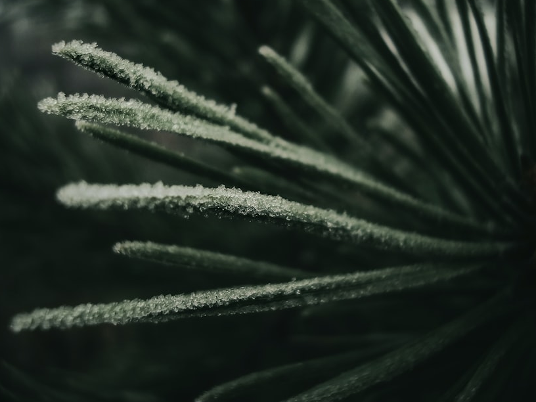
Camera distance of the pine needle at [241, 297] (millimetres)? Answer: roughly 70 mm
